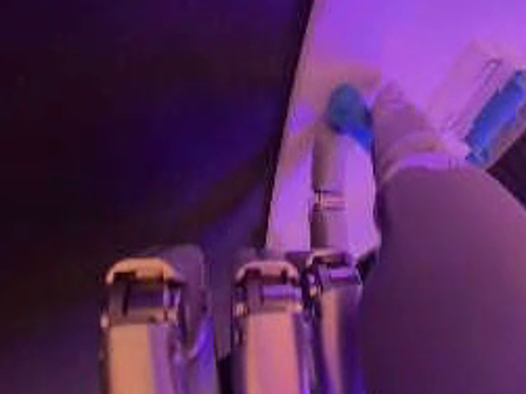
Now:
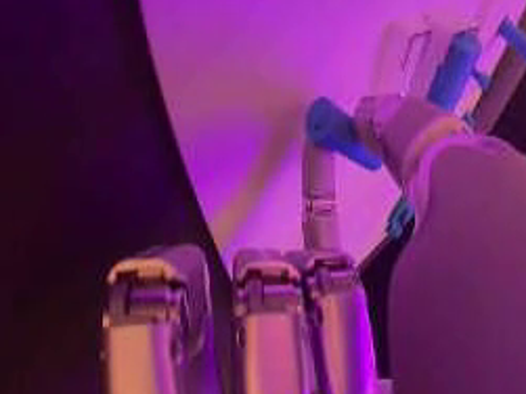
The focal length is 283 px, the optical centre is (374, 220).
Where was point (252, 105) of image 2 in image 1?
[363, 65]
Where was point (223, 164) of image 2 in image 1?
[318, 109]
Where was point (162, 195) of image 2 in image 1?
[254, 116]
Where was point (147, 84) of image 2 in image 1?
out of view
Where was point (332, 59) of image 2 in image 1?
[427, 54]
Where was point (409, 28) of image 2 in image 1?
[488, 52]
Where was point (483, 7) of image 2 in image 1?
out of view
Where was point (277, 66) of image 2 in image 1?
[394, 40]
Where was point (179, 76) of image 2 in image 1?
[328, 6]
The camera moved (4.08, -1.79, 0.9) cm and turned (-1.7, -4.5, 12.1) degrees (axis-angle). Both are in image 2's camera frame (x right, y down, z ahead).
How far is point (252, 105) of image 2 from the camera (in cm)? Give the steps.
In image 1: (363, 65)
Lens distortion: too large to triangulate
Estimated depth ≈ 10.2 cm
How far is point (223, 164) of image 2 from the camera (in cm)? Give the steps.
In image 1: (318, 109)
Lens distortion: too large to triangulate
Estimated depth ≈ 10.8 cm
